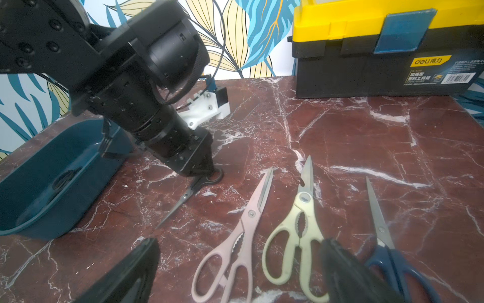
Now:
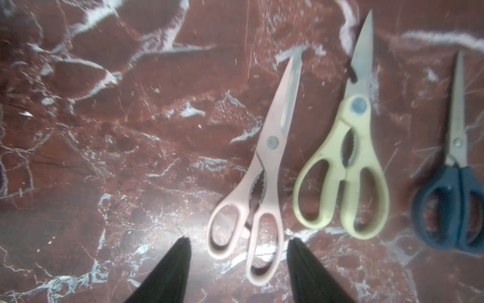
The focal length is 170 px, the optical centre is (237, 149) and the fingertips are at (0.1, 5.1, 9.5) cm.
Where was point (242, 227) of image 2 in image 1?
[221, 275]
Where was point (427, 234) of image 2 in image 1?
out of view
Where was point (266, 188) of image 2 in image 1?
[244, 244]
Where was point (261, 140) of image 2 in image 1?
[245, 211]
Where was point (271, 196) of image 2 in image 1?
[246, 250]
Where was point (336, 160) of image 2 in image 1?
[292, 230]
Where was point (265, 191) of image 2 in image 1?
[243, 246]
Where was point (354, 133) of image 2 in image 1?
[304, 214]
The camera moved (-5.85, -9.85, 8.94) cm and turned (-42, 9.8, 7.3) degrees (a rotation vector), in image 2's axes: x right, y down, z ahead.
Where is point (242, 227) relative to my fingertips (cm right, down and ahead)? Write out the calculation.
Match in image 1: (221, 275)
Lens distortion: small
Corrected for the turn = (221, 275) rotated by (42, -9.8, -7.3) degrees = (202, 136)
Parallax in y = 136 - 227 = -91 px
Pixels from centre = 136 - 149 = -13 px
Depth = (focal length * move down - pixels from centre * move ahead) / parallax = (170 * (-9.85) - (-13) * 8.94) / (-91) = (-1674.5 - (-116.22)) / (-91) = -1558.28 / (-91) = 17.1 cm
Right of the camera ≈ 0.5 cm
Down from the camera ≈ 7.3 cm
Offset = (right, down, depth) - fingertips = (0.5, 7.3, 17.1) - (0.1, 5.1, 9.5) = (0.4, 2.2, 7.6) cm
Between the fingers? no
